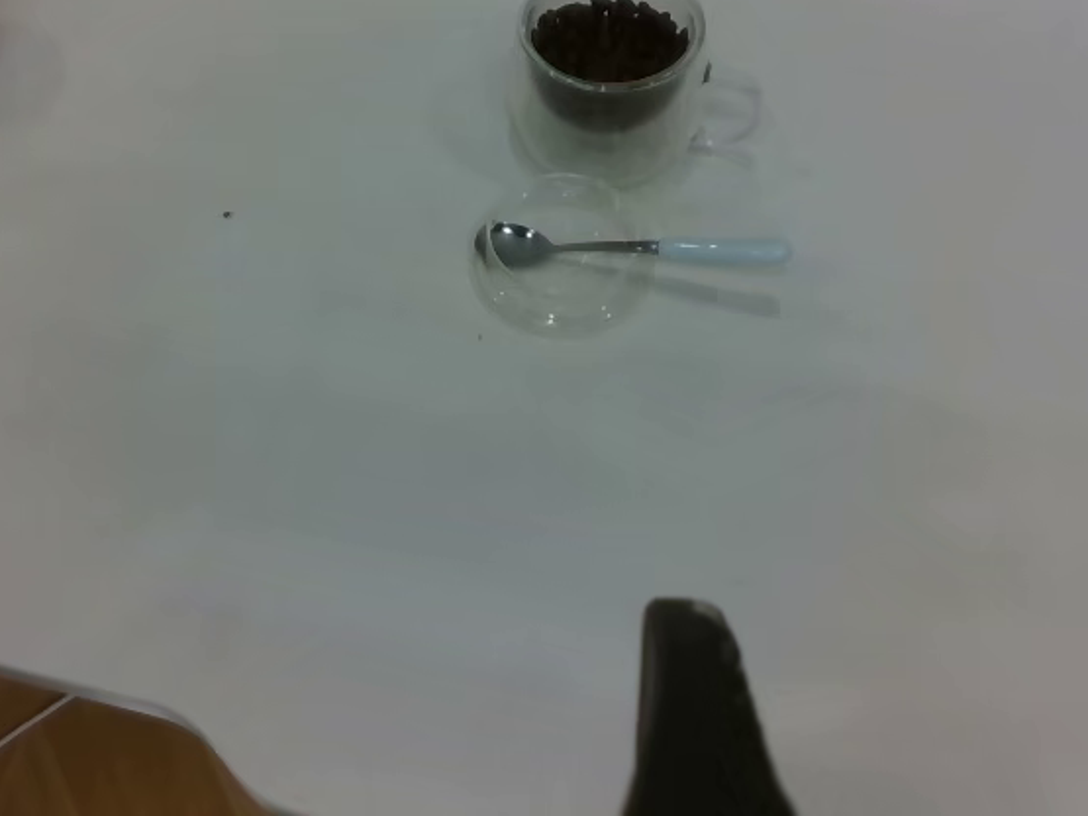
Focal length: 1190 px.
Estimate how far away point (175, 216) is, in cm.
58.2
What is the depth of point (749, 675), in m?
0.466
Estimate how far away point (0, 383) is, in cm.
53.7
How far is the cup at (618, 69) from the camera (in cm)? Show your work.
Physical span ≈ 10.8 cm
Endpoints: (513, 113), (705, 34)
Apparent span = √((705 − 513)² + (113 − 34)²) = 208 px
Distance = focal length × physical span ÷ apparent span = 1190 × 10.8 ÷ 208 = 61.8 cm
